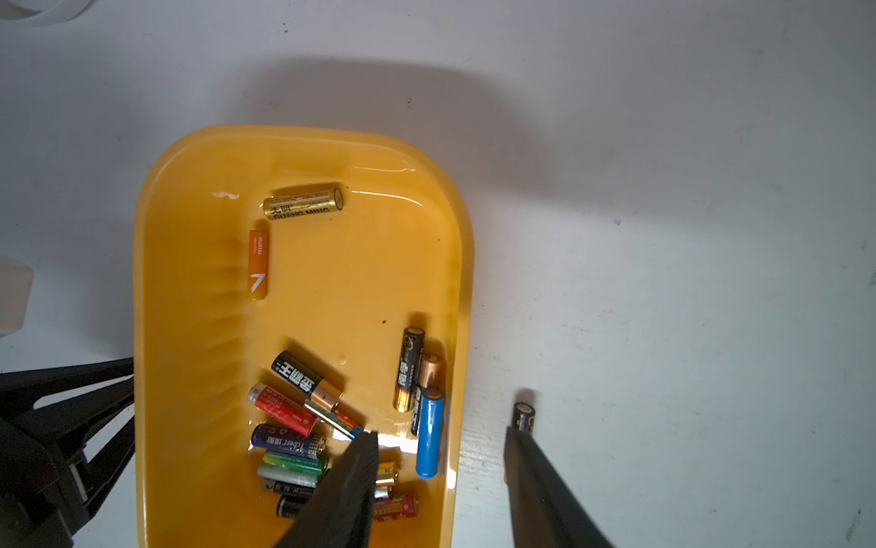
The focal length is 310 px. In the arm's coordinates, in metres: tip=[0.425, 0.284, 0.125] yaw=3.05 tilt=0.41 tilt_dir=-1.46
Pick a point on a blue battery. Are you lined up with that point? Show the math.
Blue battery: at (433, 396)
Spot straight below the gripper: (451, 346)
Offset right in the picture ≈ -0.010 m
Offset up in the picture ≈ -0.024 m
Picture right, in the arm's axes = (cos(yaw), sin(yaw)) = (cos(3.05), sin(3.05)) = (-0.996, 0.091)
Picture up, in the arm's axes = (-sin(yaw), cos(yaw)) = (-0.091, -0.996)
Move = offset right · picture right + offset up · picture up = -0.010 · (-0.996, 0.091) + (-0.024) · (-0.091, -0.996) = (0.012, 0.023) m
Target = tip + move = (0.425, 0.284) + (0.012, 0.023) = (0.437, 0.307) m
Distance to move = √(0.012² + 0.023²) = 0.026 m
Lined up (within 0.02 m)? 0.026 ≥ 0.02, so no
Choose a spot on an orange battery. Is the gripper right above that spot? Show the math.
Orange battery: at (257, 278)
Spot straight below the gripper: (451, 346)
Offset right in the picture ≈ -0.127 m
Offset up in the picture ≈ 0.040 m
Picture right, in the arm's axes = (cos(yaw), sin(yaw)) = (cos(3.05), sin(3.05)) = (-0.996, 0.091)
Picture up, in the arm's axes = (-sin(yaw), cos(yaw)) = (-0.091, -0.996)
Move = offset right · picture right + offset up · picture up = -0.127 · (-0.996, 0.091) + 0.040 · (-0.091, -0.996) = (0.123, -0.051) m
Target = tip + move = (0.425, 0.284) + (0.123, -0.051) = (0.548, 0.233) m
Distance to move = √(0.123² + (-0.051)²) = 0.133 m
Lined up (within 0.02 m)? 0.133 ≥ 0.02, so no
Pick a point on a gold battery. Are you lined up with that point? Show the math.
Gold battery: at (320, 200)
Spot straight below the gripper: (451, 346)
Offset right in the picture ≈ -0.081 m
Offset up in the picture ≈ 0.086 m
Picture right, in the arm's axes = (cos(yaw), sin(yaw)) = (cos(3.05), sin(3.05)) = (-0.996, 0.091)
Picture up, in the arm's axes = (-sin(yaw), cos(yaw)) = (-0.091, -0.996)
Move = offset right · picture right + offset up · picture up = -0.081 · (-0.996, 0.091) + 0.086 · (-0.091, -0.996) = (0.073, -0.093) m
Target = tip + move = (0.425, 0.284) + (0.073, -0.093) = (0.498, 0.191) m
Distance to move = √(0.073² + (-0.093)²) = 0.118 m
Lined up (within 0.02 m)? 0.118 ≥ 0.02, so no
